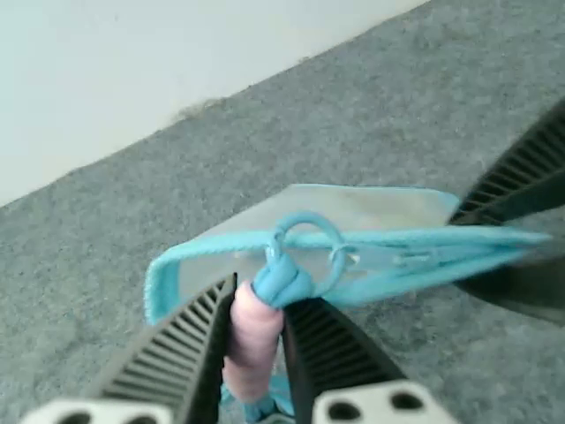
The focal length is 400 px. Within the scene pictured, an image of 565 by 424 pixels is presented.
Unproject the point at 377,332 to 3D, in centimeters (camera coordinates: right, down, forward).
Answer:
(5.7, 6.9, 23.5)

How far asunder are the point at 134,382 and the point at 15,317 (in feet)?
0.982

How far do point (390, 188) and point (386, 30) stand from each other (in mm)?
209

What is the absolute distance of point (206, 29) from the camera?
401 millimetres

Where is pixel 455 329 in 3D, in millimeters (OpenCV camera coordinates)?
(98, 64, 224)

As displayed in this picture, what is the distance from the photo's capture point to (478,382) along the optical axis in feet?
0.677

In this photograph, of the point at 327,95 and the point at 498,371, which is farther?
the point at 327,95

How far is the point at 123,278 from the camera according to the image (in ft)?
1.020

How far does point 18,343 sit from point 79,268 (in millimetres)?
67

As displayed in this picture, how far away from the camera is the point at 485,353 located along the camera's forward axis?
0.213m

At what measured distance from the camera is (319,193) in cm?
29.3

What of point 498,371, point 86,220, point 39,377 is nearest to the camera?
point 498,371

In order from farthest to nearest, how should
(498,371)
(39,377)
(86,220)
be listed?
1. (86,220)
2. (39,377)
3. (498,371)

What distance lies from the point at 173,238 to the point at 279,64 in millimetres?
233

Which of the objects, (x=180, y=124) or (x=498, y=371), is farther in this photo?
(x=180, y=124)

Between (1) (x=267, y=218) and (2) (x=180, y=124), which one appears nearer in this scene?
(1) (x=267, y=218)

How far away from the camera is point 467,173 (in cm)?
28.0

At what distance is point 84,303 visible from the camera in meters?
0.307

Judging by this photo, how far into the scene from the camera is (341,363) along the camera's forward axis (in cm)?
9.1

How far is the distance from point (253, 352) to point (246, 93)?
1.118 ft

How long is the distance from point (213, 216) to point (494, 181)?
224 mm

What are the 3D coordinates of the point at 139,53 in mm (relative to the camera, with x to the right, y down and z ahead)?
(-139, -158, 392)

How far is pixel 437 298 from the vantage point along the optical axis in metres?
0.236
